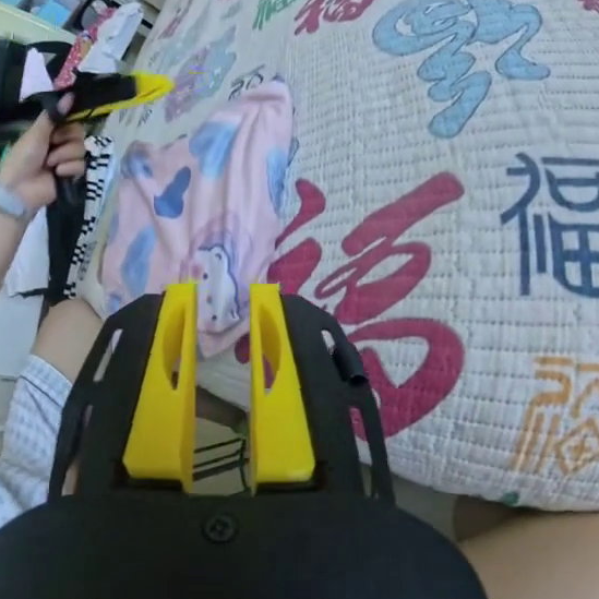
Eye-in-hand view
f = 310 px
What's the camera depth reading for the spot at <319, 236>, in meters? Format: JSON

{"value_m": 0.257}

Camera-to-spot at <250, 554> range, in meters? Format: JSON

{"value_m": 0.041}

Find the depth of the spot at <94, 64>. (in meters) Format: JSON

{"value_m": 0.954}

How far apart are the spot at <251, 85> and the spot at <338, 57> in real space, point to point, in meters? Format: JSON

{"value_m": 0.131}

How far is the spot at <338, 57> from me, looking through this camera, in meters? Format: JSON

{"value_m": 0.272}

